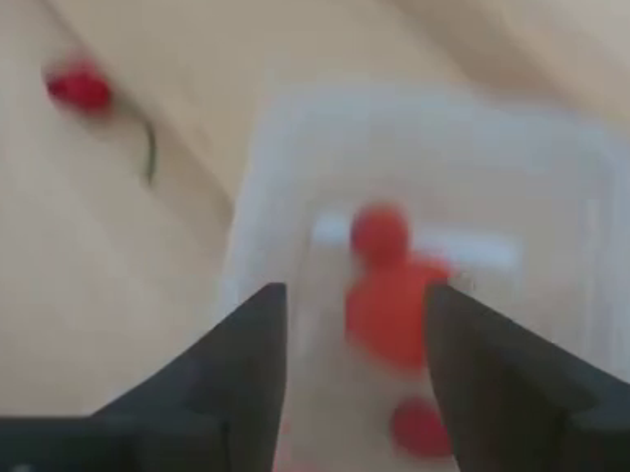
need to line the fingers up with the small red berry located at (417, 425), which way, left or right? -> Right
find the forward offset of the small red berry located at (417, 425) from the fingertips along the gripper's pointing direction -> 5.5 cm
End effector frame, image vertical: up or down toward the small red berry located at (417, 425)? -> Down
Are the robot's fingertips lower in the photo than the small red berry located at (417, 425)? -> No
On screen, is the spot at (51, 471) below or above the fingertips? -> Below
